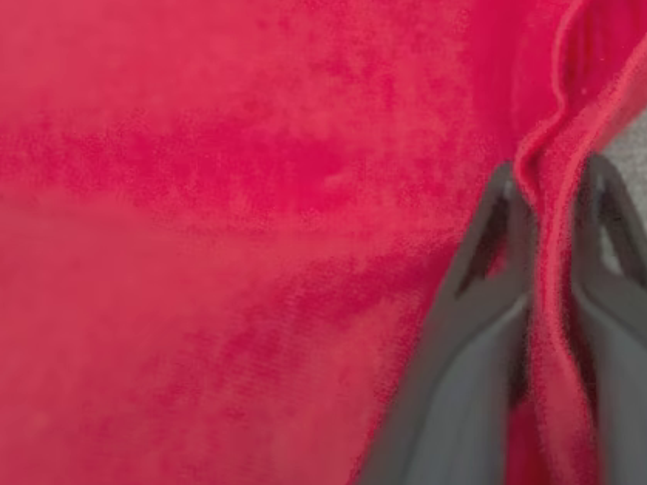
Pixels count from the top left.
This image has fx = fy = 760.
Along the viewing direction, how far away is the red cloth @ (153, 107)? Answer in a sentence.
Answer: Along the camera's viewing axis, the red cloth @ (153, 107) is 109 millimeters out.
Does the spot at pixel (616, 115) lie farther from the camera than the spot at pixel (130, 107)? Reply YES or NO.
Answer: NO
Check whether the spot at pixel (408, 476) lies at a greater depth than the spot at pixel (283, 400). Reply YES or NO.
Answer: NO
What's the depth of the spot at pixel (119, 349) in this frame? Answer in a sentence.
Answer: The distance from the camera to the spot at pixel (119, 349) is 106 millimeters.
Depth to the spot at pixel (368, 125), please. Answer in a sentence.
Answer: The spot at pixel (368, 125) is at a depth of 100 millimeters.
